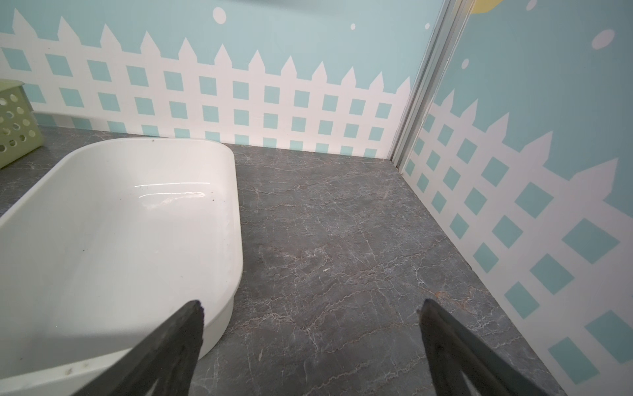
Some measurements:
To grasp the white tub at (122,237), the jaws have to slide left.
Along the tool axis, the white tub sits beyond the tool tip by 13.1 centimetres.
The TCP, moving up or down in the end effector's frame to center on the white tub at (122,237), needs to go 6.2 centimetres down.
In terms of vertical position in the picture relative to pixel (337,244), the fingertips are further down.
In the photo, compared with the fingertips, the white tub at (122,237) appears higher.
